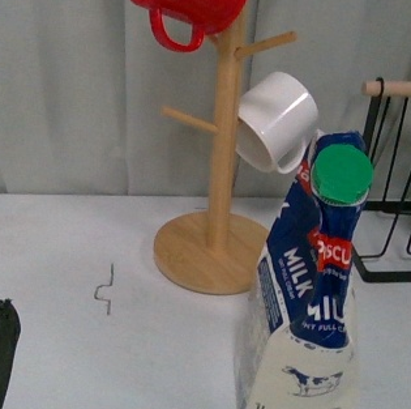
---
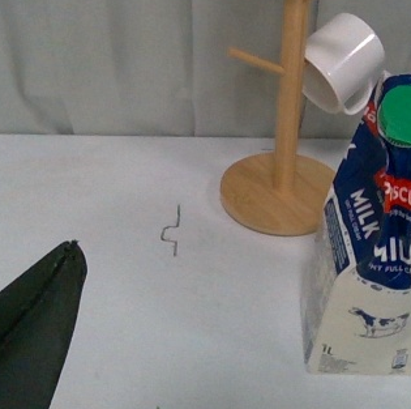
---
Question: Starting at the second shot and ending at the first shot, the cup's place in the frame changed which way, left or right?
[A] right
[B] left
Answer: B

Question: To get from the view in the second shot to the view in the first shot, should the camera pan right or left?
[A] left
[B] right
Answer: B

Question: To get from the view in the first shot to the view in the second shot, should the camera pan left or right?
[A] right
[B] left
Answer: B

